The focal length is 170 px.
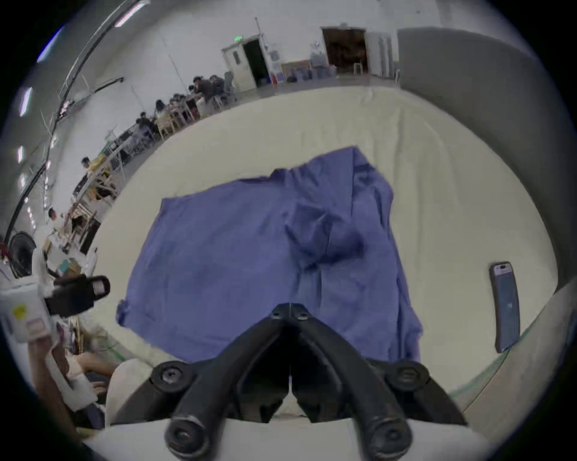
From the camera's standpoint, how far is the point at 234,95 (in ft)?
13.288

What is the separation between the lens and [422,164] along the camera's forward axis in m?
0.292

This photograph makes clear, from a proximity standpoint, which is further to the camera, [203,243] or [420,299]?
[203,243]

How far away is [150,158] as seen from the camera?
911 millimetres

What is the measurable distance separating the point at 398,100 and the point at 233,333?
108.6cm

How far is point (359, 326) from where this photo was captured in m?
0.168

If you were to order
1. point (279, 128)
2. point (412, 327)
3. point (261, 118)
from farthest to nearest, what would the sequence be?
point (261, 118)
point (279, 128)
point (412, 327)

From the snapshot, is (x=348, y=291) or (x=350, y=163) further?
(x=350, y=163)

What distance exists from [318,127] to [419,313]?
0.544 meters

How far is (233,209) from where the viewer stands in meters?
0.330

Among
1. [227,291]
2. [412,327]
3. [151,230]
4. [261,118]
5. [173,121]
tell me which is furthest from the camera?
[173,121]

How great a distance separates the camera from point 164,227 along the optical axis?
1.194 ft

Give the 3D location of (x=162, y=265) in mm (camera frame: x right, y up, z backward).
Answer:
(-263, -73, -291)

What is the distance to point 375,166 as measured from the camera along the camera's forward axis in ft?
1.032

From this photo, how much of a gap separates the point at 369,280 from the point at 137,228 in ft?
2.070

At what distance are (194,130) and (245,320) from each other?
1.218 m

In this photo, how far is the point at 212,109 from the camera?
140.45 inches

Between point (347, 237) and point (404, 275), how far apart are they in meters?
0.097

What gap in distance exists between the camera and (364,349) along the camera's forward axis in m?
0.153

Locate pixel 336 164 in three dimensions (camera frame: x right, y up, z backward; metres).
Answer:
(0.094, 0.129, -0.309)

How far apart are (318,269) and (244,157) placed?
1.267 feet

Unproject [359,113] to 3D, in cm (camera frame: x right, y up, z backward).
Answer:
(26.4, 43.5, -50.2)

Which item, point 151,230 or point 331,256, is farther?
point 151,230
